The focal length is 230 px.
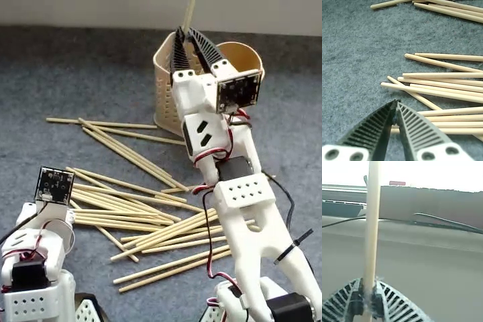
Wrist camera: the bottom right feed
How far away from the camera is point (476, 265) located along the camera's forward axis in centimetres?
37.0

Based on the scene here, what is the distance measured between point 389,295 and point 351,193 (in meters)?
0.658

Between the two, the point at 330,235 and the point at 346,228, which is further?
the point at 330,235

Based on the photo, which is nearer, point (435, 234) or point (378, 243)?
point (435, 234)

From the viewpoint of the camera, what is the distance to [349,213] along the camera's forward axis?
0.380 meters

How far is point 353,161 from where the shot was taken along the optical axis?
0.714 meters

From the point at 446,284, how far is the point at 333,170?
0.565 m

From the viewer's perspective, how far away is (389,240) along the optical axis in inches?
15.61

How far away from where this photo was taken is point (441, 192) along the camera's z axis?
0.320 metres

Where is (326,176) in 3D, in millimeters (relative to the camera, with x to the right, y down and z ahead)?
(-262, -224, 768)

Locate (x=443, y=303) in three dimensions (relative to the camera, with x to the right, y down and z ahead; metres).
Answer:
(0.070, 0.105, 0.391)

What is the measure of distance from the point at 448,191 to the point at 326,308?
0.259 meters

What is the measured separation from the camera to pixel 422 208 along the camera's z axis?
1.107 feet

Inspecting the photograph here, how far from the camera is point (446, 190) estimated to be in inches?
12.51

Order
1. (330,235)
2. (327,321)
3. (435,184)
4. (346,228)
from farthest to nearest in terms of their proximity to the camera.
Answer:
1. (435,184)
2. (330,235)
3. (346,228)
4. (327,321)

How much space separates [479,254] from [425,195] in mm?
127

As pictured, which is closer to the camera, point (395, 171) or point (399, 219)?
point (399, 219)

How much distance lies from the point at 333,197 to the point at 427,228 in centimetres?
49.8

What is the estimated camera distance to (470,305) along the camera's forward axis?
38.2 centimetres

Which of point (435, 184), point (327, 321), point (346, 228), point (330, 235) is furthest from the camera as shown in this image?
point (435, 184)

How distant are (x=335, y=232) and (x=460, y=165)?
1.404 ft

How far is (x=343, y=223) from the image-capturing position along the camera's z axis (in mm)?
383

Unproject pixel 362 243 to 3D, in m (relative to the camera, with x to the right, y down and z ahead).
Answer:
(-0.073, 0.003, 0.411)
